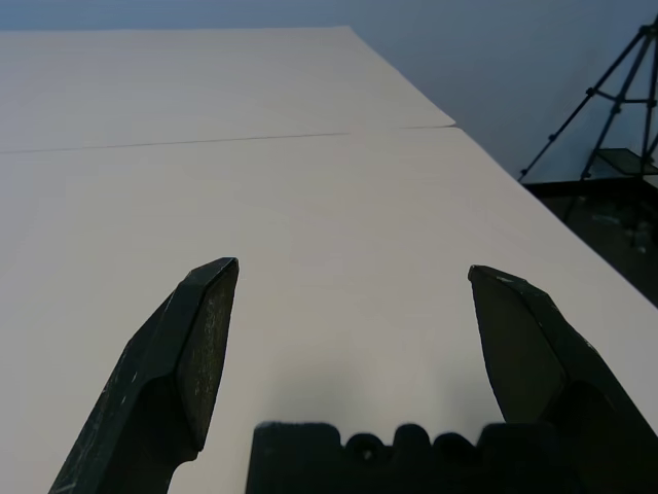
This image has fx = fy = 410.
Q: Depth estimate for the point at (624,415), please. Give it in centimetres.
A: 6.8 centimetres
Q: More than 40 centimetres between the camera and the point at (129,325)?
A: nope
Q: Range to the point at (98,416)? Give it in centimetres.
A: 6.3 centimetres
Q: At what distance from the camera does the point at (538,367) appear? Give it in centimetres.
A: 8.4 centimetres
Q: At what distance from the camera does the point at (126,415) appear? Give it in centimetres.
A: 6.2 centimetres
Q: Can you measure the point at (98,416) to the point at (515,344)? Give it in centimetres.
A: 8.7 centimetres
